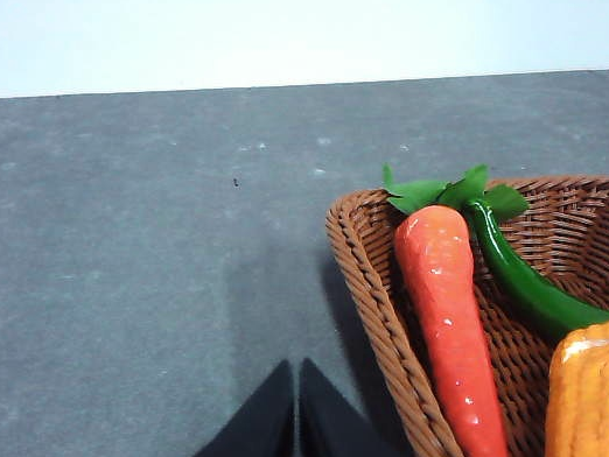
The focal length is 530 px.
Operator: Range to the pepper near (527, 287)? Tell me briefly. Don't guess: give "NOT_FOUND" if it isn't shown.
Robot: Approximately 28.6 centimetres.
